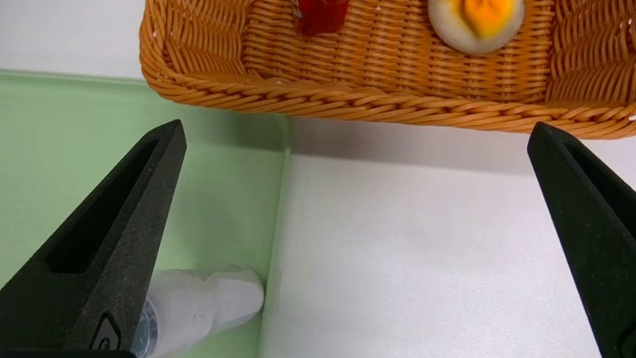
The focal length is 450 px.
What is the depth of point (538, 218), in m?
0.31
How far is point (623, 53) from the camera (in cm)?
25.0
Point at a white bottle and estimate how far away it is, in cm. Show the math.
Position in the image: (199, 305)
Opposite edges: (174, 269), (205, 336)
Span in pixels = √((205 − 174)² + (336 − 269)²) = 74 px
Physical span ≈ 3.5 cm
Depth = focal length × physical span / span in pixels = 450 × 3.5 / 74 = 21.3 cm
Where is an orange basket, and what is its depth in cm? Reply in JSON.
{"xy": [583, 72], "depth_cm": 27.9}
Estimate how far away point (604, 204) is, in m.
0.08
